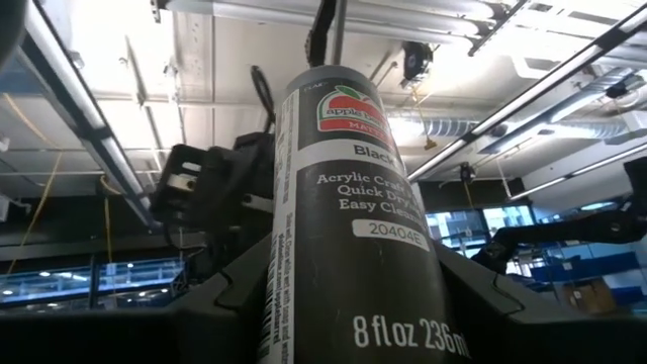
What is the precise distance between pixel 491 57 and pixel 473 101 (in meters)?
0.666

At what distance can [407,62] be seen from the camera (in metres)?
2.877

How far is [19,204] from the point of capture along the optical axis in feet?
12.804

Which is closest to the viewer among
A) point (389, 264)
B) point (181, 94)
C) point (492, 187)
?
point (389, 264)

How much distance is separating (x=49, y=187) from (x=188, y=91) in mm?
2366

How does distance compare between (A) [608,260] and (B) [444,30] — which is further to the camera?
(A) [608,260]

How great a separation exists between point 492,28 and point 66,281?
5.012m

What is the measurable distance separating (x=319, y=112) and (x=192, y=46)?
2.900 metres

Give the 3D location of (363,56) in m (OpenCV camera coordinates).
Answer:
(0.334, -1.141, 2.889)

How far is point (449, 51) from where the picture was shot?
2.865 metres

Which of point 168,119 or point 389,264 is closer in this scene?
point 389,264

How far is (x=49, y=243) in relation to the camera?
3.851 metres

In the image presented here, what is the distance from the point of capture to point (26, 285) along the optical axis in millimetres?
3659

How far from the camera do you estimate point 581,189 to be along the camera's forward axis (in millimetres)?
4876

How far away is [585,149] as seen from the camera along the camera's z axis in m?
4.832

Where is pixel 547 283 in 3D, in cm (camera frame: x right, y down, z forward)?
(316.0, 140.3, 461.6)

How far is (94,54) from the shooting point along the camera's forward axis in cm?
244.6
